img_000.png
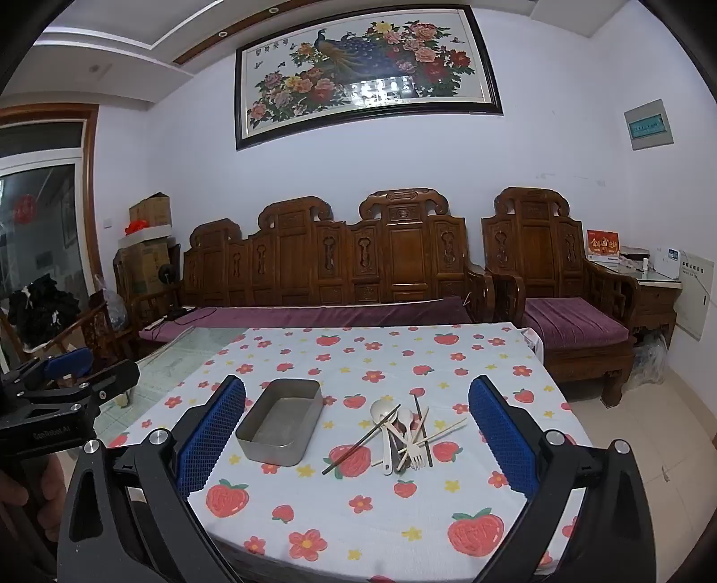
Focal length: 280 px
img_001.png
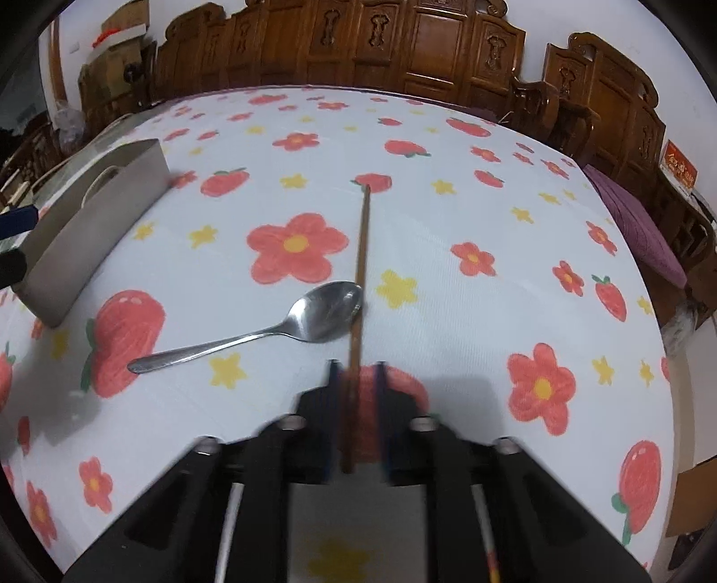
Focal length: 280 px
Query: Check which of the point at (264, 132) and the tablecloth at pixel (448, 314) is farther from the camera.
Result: the point at (264, 132)
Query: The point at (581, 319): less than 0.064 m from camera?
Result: no
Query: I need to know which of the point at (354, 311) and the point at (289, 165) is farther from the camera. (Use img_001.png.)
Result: the point at (289, 165)
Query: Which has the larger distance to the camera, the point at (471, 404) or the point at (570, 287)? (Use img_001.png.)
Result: the point at (570, 287)
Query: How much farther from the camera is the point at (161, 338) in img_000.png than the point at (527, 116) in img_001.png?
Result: 0.84 m
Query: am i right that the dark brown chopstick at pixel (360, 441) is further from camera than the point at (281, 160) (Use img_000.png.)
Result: no
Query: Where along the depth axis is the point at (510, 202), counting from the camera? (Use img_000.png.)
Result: approx. 1.37 m
